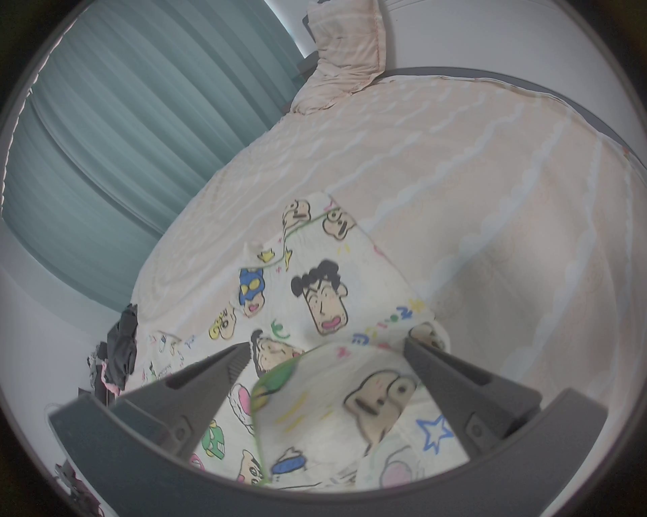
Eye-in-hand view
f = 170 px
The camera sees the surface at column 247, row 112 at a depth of 90 cm.
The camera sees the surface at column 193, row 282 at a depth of 27 cm.
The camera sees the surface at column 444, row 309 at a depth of 9 cm.
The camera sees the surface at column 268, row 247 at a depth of 20 cm.
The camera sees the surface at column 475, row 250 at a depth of 10 cm.
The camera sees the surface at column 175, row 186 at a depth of 100 cm.
